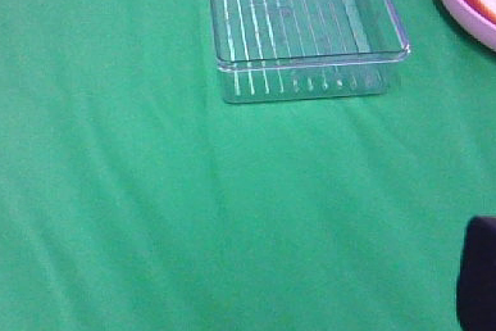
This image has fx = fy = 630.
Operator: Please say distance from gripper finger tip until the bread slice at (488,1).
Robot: About 0.445 m straight-line.
